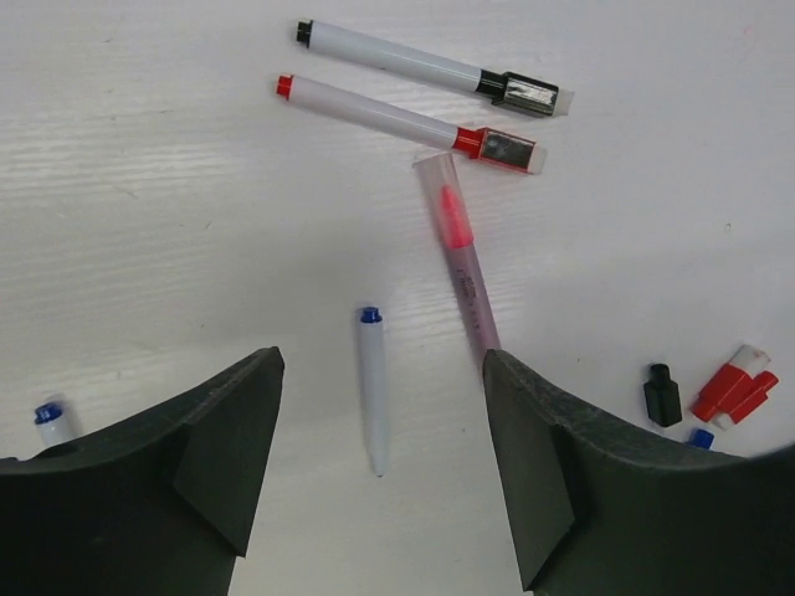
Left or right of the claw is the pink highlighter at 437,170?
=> It's right for the pink highlighter at 437,170.
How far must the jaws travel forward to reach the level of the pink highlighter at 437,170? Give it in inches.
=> Around 3.6 in to go.
